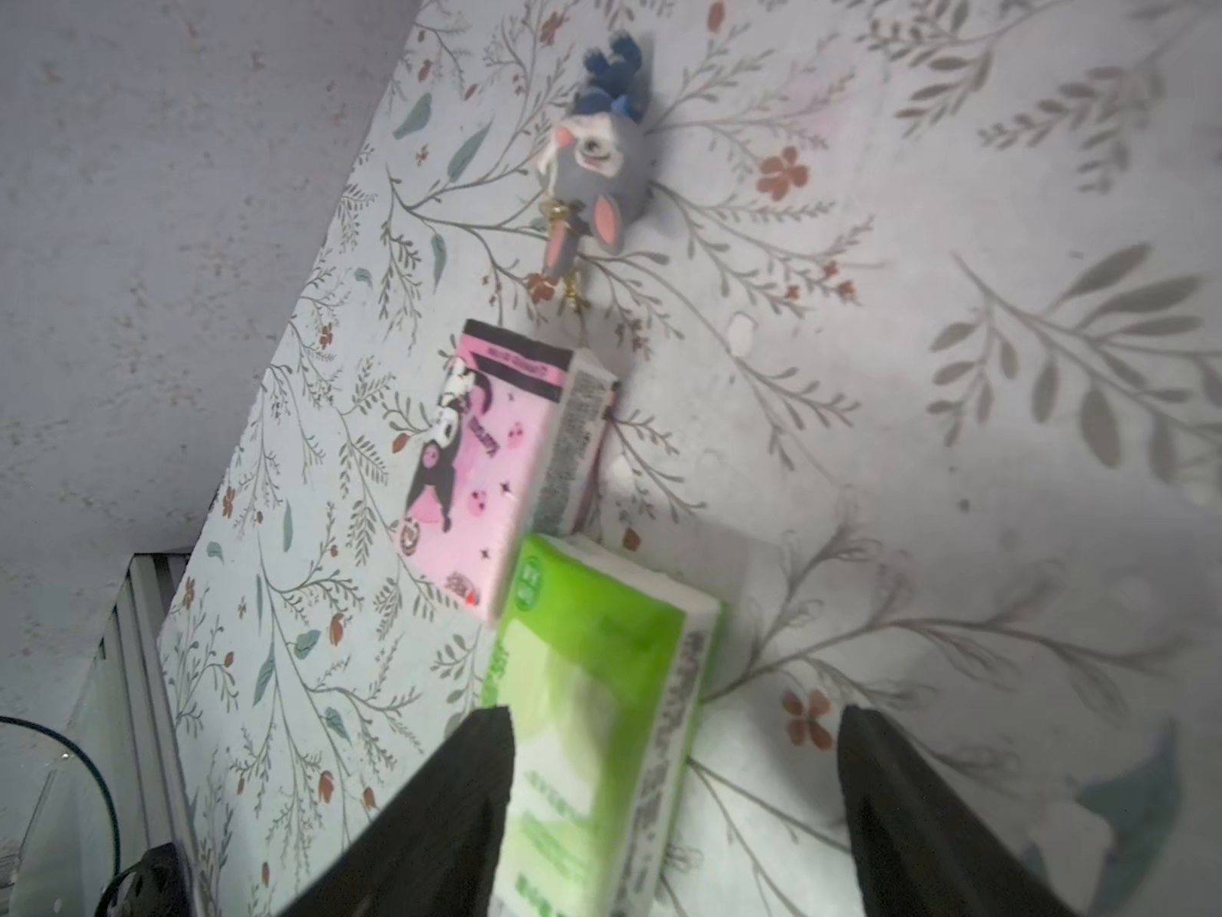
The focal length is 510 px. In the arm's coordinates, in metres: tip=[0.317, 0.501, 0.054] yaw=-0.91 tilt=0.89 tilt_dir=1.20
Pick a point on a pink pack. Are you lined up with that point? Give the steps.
Pink pack: at (485, 468)
Going straight down, the gripper lands at: (748, 711)
Offset right in the picture ≈ -0.063 m
Offset up in the picture ≈ 0.056 m
Picture right, in the arm's axes = (cos(yaw), sin(yaw)) = (cos(-0.91), sin(-0.91)) = (0.614, -0.790)
Picture up, in the arm's axes = (-sin(yaw), cos(yaw)) = (0.790, 0.614)
Move = offset right · picture right + offset up · picture up = -0.063 · (0.614, -0.790) + 0.056 · (0.790, 0.614) = (0.006, 0.084) m
New position = tip + move = (0.317, 0.501) + (0.006, 0.084) = (0.323, 0.585) m
Length of the move = √(0.006² + 0.084²) = 0.084 m
Lined up (within 0.02 m)? 0.084 ≥ 0.02, so no
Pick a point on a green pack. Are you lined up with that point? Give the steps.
Green pack: at (599, 714)
Going straight down, the gripper lands at: (748, 711)
Offset right in the picture ≈ -0.020 m
Offset up in the picture ≈ 0.002 m
Picture right, in the arm's axes = (cos(yaw), sin(yaw)) = (cos(-0.91), sin(-0.91)) = (0.614, -0.790)
Picture up, in the arm's axes = (-sin(yaw), cos(yaw)) = (0.790, 0.614)
Move = offset right · picture right + offset up · picture up = -0.020 · (0.614, -0.790) + 0.002 · (0.790, 0.614) = (-0.011, 0.017) m
New position = tip + move = (0.317, 0.501) + (-0.011, 0.017) = (0.306, 0.518) m
Length of the move = √((-0.011)² + 0.017²) = 0.02025 m
Lined up (within 0.02 m)? 0.02025 ≥ 0.02, so no
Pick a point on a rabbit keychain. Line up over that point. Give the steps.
Rabbit keychain: at (599, 159)
Going straight down, the gripper lands at: (748, 711)
Offset right in the picture ≈ -0.025 m
Offset up in the picture ≈ 0.134 m
Picture right, in the arm's axes = (cos(yaw), sin(yaw)) = (cos(-0.91), sin(-0.91)) = (0.614, -0.790)
Picture up, in the arm's axes = (-sin(yaw), cos(yaw)) = (0.790, 0.614)
Move = offset right · picture right + offset up · picture up = -0.025 · (0.614, -0.790) + 0.134 · (0.790, 0.614) = (0.091, 0.102) m
New position = tip + move = (0.317, 0.501) + (0.091, 0.102) = (0.408, 0.603) m
Length of the move = √(0.091² + 0.102²) = 0.137 m
Lined up before moving (within 0.02 m)? 0.137 ≥ 0.02, so no
